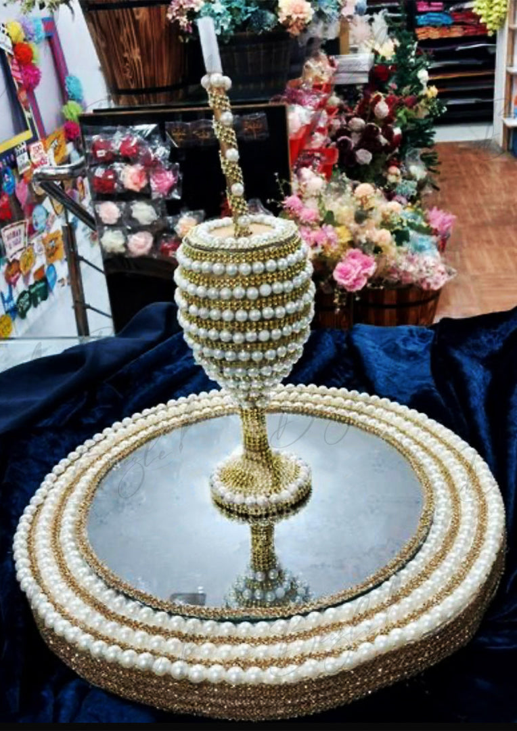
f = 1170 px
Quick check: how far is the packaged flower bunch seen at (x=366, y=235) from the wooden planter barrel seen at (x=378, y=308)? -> 0.21 metres.
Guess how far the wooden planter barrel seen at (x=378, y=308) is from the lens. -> 2.40 metres.
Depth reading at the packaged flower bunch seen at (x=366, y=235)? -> 2.25 metres.
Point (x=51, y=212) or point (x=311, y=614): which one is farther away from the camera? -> Point (x=51, y=212).
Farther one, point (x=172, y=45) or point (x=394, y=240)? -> Point (x=394, y=240).
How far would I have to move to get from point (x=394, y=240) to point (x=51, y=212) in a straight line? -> 0.76 metres.
